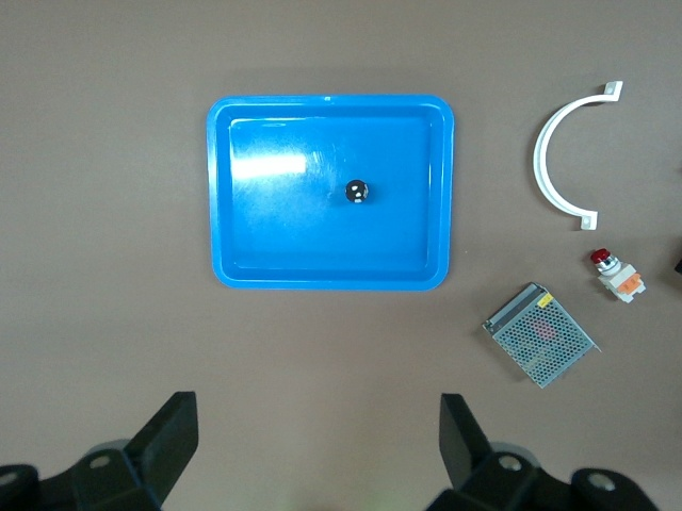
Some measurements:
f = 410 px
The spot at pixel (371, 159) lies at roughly 58.5 cm from the camera.
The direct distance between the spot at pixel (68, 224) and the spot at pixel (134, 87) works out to 22.5 cm.
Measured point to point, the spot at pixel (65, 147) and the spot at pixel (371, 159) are 44.5 cm apart.
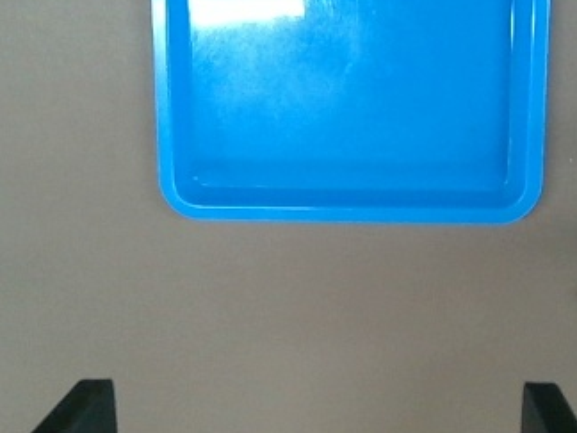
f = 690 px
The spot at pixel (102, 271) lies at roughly 67.9 cm from the camera.
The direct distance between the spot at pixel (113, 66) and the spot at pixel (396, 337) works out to 36.0 cm.
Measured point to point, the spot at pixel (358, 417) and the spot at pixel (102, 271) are 28.2 cm apart.
